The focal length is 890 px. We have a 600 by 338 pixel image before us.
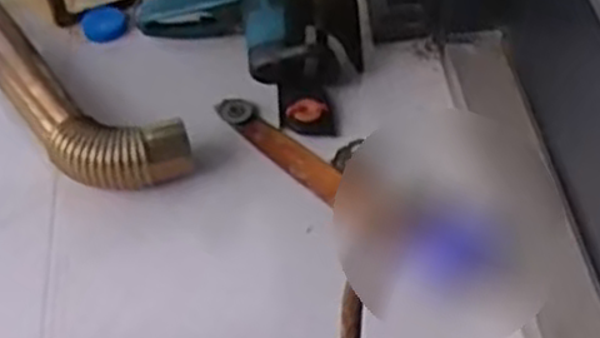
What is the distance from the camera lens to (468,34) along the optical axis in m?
1.738

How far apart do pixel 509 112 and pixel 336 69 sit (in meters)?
0.349

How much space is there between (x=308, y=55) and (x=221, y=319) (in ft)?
1.754

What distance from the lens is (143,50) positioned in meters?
1.770

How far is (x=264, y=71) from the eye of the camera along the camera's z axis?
5.452ft

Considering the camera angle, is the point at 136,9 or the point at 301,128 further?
the point at 136,9

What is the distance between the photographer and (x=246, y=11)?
1.708m

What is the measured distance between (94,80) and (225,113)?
29.3 cm

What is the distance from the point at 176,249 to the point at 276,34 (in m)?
0.481

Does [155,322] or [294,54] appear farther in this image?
[294,54]

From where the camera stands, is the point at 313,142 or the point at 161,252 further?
the point at 313,142

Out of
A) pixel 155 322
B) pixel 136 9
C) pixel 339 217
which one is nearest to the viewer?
pixel 155 322

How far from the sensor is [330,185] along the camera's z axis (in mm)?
1587

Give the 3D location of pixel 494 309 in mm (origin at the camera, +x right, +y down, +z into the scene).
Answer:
(302, 218, 1389)

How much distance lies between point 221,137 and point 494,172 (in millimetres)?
496

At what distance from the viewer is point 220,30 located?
1.734 meters

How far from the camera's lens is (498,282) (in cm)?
140.0

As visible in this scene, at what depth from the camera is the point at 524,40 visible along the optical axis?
5.428 feet

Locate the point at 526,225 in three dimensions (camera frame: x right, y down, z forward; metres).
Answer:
(0.365, 0.091, 1.434)

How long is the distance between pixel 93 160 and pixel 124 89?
0.277 m

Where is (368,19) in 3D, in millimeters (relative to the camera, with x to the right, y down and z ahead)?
(141, -309, 1833)

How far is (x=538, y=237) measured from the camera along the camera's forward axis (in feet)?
4.656

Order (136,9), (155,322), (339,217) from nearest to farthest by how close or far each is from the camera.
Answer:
(155,322) → (339,217) → (136,9)
